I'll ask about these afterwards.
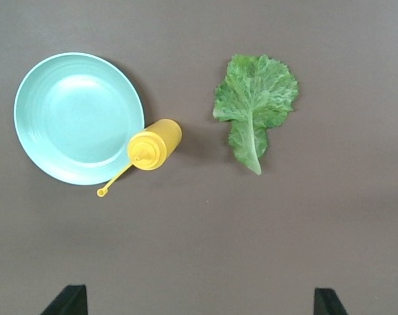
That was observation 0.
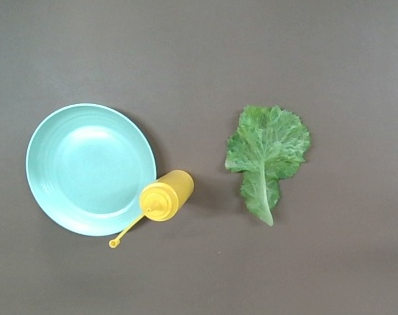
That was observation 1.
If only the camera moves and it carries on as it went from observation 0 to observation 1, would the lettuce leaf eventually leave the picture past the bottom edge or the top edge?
the bottom edge
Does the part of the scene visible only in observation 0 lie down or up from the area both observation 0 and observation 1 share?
down
